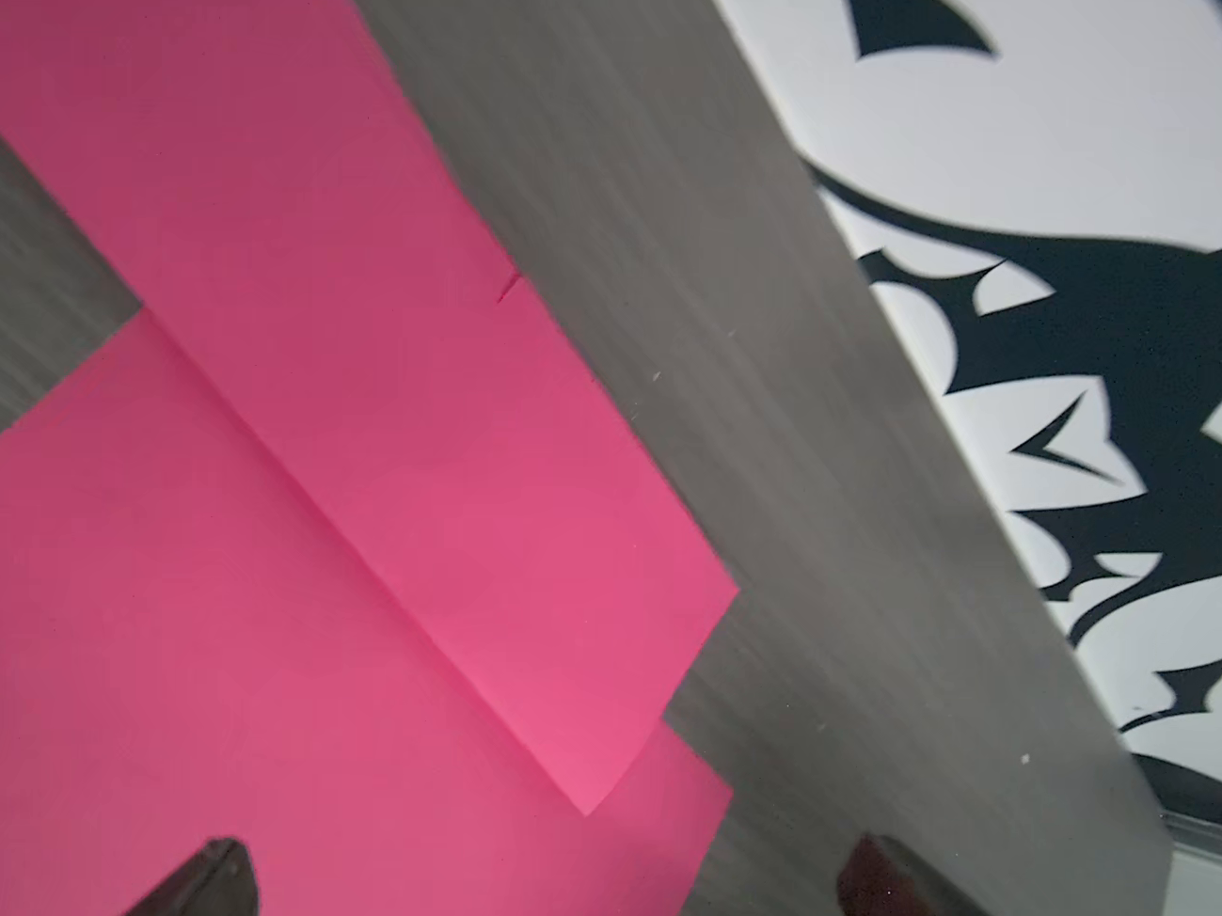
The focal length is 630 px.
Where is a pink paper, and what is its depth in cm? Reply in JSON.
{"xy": [199, 103], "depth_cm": 18.0}
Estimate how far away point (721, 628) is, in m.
0.297
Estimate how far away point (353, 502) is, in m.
0.203
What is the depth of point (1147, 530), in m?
0.447
